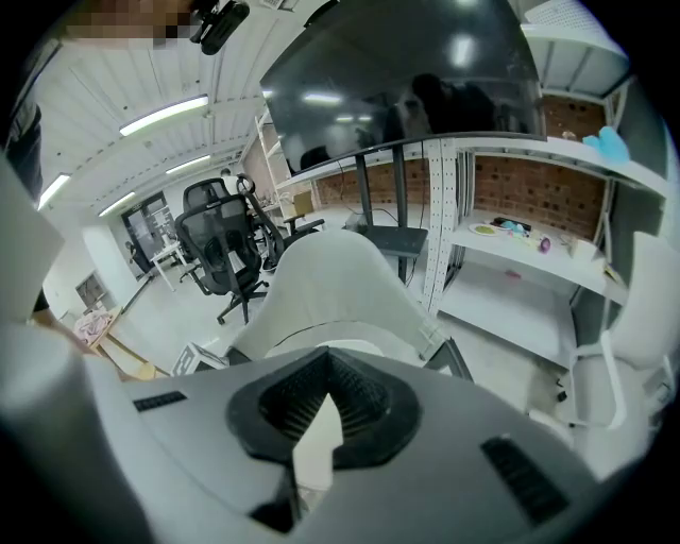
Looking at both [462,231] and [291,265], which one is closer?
[291,265]

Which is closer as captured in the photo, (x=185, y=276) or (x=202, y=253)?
(x=202, y=253)

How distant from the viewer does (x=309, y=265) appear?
41.7 cm

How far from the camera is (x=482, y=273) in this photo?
0.893 meters

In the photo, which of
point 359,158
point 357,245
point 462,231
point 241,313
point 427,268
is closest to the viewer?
point 357,245

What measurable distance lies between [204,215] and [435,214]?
125.4 cm

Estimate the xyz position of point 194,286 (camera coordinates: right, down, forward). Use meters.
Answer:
(-2.401, 0.251, 2.293)

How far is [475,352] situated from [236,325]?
1858mm

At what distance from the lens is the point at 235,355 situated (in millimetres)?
339

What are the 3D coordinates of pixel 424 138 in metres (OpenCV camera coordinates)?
(0.296, -0.432, 0.391)

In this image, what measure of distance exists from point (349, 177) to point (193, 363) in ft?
6.372

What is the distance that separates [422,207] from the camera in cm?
113.0

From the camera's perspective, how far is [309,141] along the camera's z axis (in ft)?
2.254

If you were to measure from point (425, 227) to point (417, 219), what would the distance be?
0.175m

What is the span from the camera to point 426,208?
1074 millimetres

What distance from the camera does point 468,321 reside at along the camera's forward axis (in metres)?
0.703

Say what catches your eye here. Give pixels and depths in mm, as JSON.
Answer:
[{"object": "black office chair", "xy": [224, 256], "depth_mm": 1015}]

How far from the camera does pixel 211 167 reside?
3736 mm
